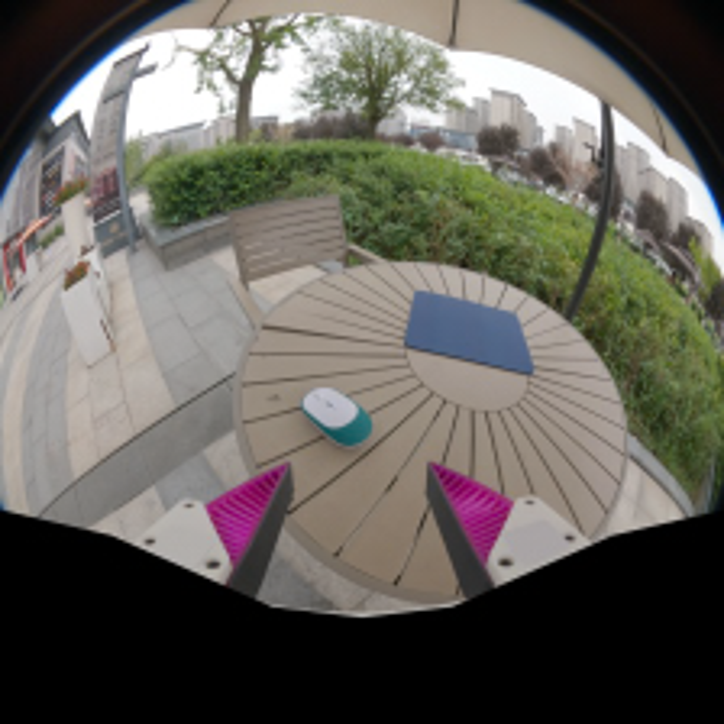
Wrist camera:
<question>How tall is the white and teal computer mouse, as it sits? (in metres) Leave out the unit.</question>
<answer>0.032</answer>
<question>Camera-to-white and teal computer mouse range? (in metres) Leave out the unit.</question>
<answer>0.333</answer>
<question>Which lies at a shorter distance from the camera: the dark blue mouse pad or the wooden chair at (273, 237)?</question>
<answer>dark blue mouse pad</answer>
